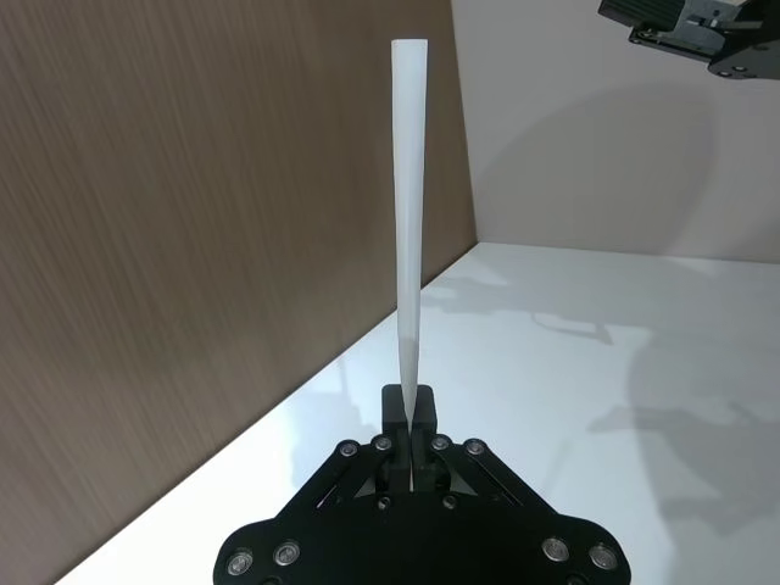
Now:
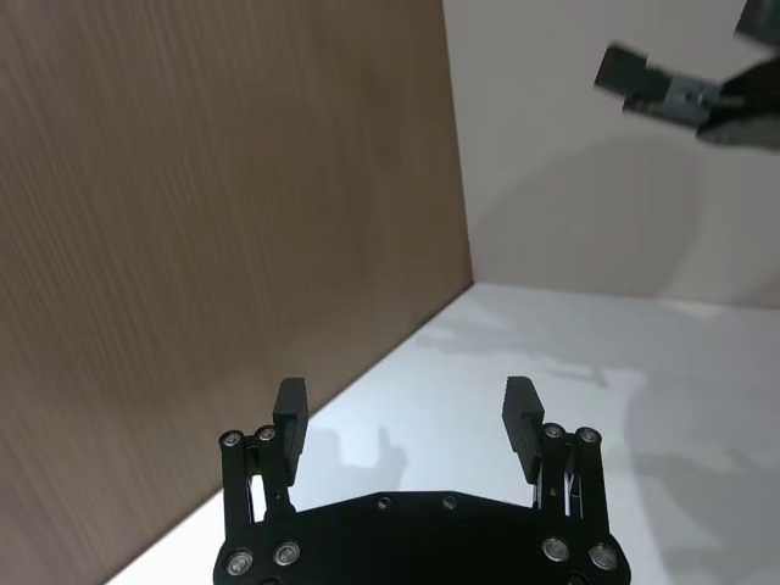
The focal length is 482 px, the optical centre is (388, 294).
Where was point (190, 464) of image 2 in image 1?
[193, 422]
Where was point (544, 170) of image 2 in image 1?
[550, 122]
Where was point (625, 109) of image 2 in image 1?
[632, 39]
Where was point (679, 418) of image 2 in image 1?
[682, 373]
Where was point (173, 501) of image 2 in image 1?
[178, 457]
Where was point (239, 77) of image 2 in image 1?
[228, 24]
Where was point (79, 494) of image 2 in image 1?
[84, 450]
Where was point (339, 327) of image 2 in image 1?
[340, 286]
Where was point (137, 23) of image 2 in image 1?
out of view
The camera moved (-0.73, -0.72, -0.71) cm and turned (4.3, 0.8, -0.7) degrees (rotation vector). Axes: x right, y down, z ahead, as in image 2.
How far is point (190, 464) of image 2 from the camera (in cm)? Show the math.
Match in image 1: (193, 422)
Lens distortion: small
Without the rotation = (193, 422) rotated by (-4.3, -0.8, 0.7) degrees = (179, 460)
Disparity in x = 179 − 190 = -11 px
Pixels from centre = 179 − 388 = -209 px
Depth = (focal length × move right − pixels from centre × move ahead) / disparity = (482 × (-0.73) − (-209) × (-0.71)) / (-11) = (-351.86 − 148.39) / (-11) = -500.25 / (-11) = 45.5 cm
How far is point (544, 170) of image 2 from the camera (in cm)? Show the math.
Match in image 1: (550, 122)
Lens distortion: small
Without the rotation = (550, 122) rotated by (-4.3, -0.8, 0.7) degrees = (541, 164)
Disparity in y = 164 − 170 = -6 px, too small to triangulate
Depth by eye ≈ 72.3 cm
